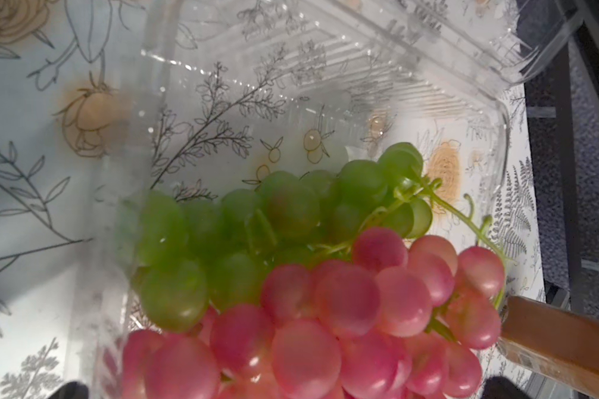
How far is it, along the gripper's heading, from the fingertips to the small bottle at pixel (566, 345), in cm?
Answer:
15.0 centimetres ahead.
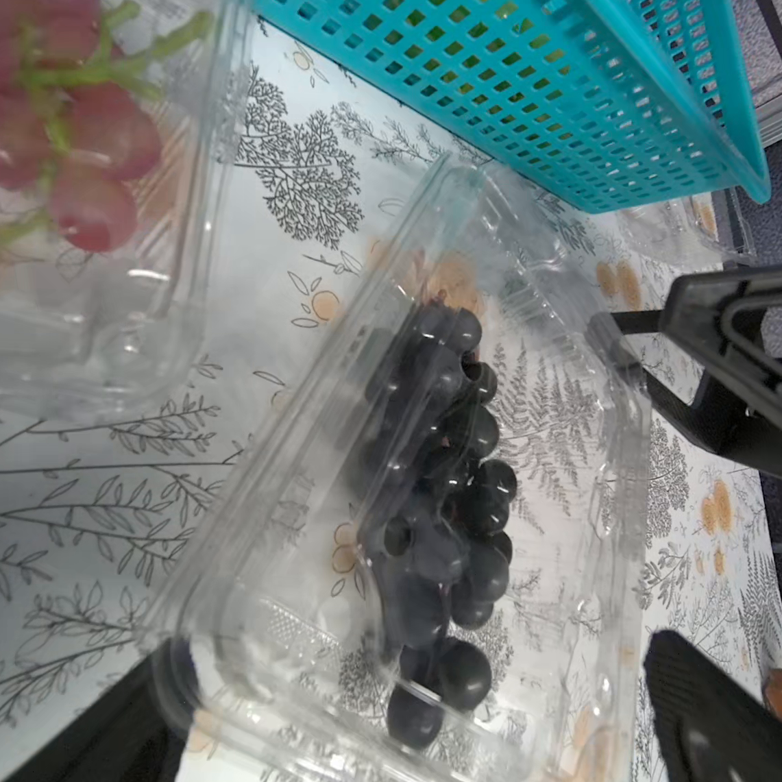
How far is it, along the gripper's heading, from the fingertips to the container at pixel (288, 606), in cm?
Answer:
4.5 centimetres ahead.
